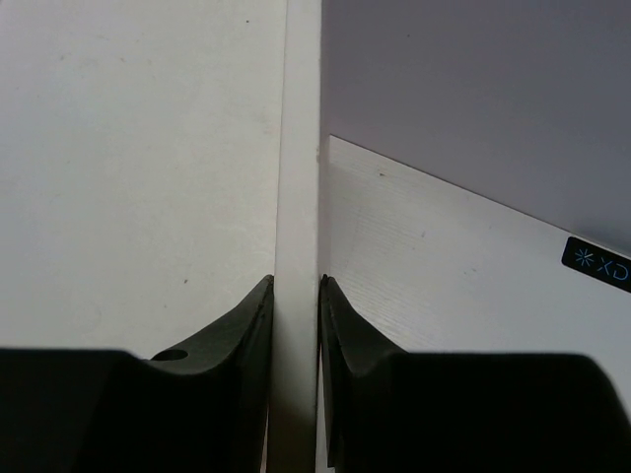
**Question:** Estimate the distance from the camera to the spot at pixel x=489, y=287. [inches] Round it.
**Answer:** 15 in

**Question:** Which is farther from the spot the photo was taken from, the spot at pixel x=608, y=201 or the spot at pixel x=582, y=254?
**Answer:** the spot at pixel x=582, y=254

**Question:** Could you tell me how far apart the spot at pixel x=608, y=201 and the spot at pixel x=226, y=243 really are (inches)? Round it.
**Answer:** 14 in

